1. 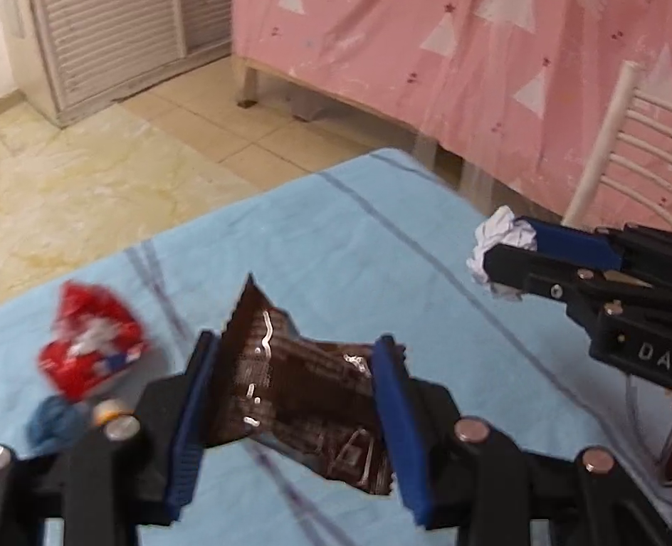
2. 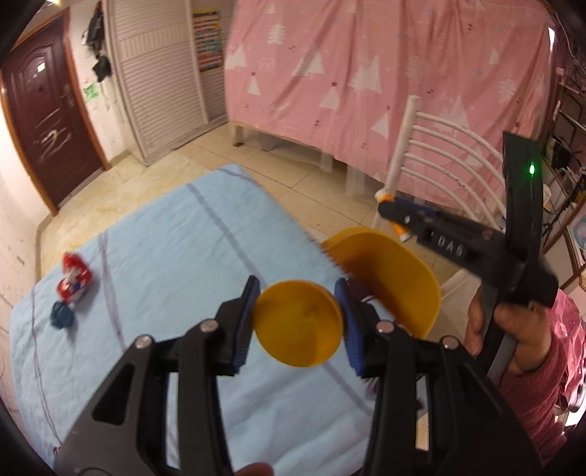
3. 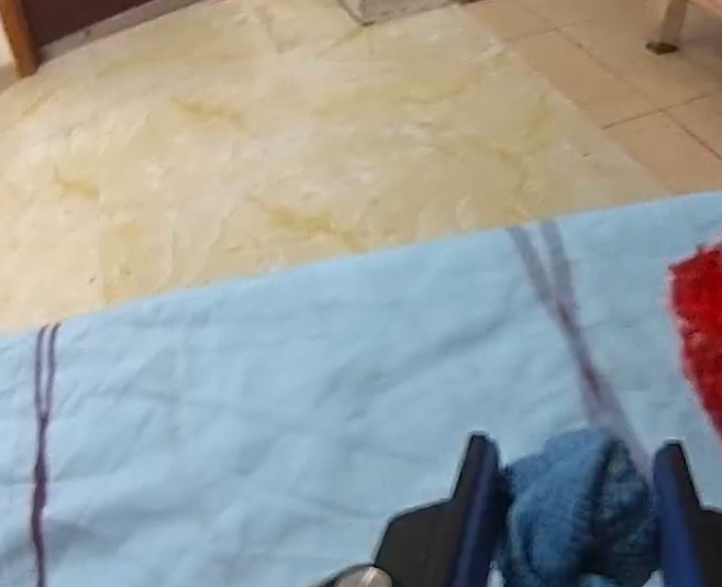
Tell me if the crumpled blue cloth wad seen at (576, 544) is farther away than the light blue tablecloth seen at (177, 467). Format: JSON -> {"value": false}
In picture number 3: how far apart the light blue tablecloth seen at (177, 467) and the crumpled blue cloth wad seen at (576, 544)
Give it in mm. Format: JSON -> {"value_mm": 159}
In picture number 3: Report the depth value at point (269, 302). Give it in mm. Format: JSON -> {"value_mm": 257}
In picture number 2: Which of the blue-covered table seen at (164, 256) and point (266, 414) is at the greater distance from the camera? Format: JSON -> {"value": "blue-covered table seen at (164, 256)"}
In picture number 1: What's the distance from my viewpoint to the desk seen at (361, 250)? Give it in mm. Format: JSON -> {"value_mm": 306}
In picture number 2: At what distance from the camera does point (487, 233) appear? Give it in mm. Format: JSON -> {"value_mm": 148}
